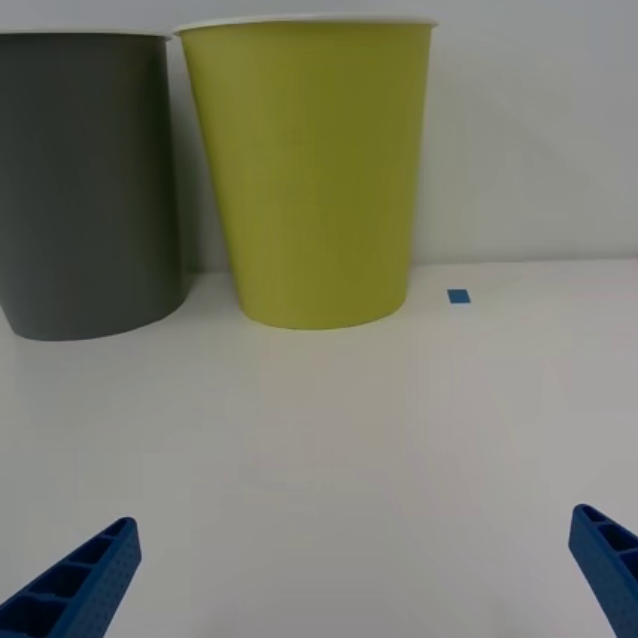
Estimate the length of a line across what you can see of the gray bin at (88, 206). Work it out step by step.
Real span ≈ 23.1 cm
Edge pixels: (91, 33), (91, 336)
Span in pixels = 336 − 33 = 303 px
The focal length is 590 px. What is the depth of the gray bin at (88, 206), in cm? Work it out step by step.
Distance from the camera = focal length × real span / span in pixels = 590 × 23.1 / 303 = 45.0 cm
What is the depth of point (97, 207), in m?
0.45
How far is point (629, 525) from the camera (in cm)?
27.7
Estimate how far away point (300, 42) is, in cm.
38.6
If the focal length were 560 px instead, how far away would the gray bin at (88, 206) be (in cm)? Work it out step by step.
Distance from the camera = focal length × real span / span in pixels = 560 × 23.1 / 303 = 42.7 cm
